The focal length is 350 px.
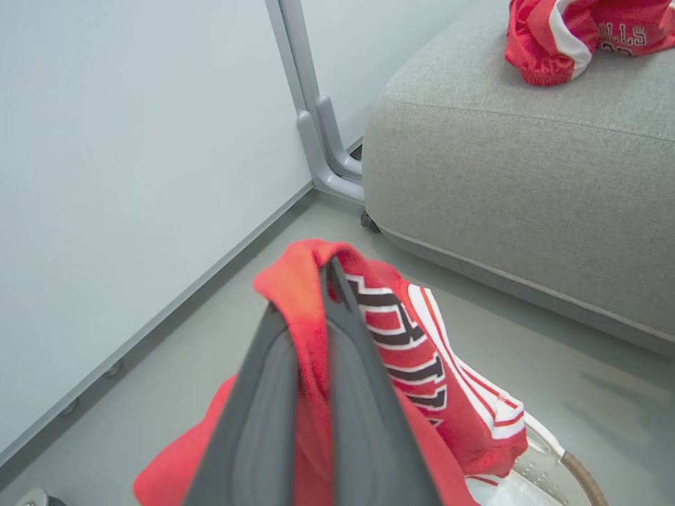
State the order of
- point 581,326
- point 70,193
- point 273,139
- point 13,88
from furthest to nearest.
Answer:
point 273,139 → point 581,326 → point 70,193 → point 13,88

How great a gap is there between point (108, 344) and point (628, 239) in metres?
0.716

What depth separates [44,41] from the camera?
13.32 inches

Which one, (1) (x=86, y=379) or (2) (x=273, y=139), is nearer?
(1) (x=86, y=379)

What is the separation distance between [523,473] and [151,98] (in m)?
0.648

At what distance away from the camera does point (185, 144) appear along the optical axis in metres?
0.519

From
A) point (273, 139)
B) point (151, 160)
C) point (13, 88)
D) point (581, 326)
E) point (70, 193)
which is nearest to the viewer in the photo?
point (13, 88)

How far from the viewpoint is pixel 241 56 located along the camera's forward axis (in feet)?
1.777

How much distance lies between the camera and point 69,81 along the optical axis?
1.218 ft

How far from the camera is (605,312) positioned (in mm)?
437

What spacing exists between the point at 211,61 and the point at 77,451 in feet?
2.213

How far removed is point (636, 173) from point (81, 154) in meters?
0.621

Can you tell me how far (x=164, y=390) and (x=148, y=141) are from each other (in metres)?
0.419

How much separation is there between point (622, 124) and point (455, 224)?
0.201m

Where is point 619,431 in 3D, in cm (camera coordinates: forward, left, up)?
(45.1, -35.4, -22.4)

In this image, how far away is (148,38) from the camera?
423mm

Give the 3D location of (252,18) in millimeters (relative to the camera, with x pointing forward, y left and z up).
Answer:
(531, 139, 386)

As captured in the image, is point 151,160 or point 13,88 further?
point 151,160

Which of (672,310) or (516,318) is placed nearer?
(672,310)

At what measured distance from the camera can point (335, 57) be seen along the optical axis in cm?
71.2

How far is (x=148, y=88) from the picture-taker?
447 millimetres

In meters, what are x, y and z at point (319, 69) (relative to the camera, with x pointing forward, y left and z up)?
(0.691, 0.036, 0.381)

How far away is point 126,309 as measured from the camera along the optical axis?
54.1cm
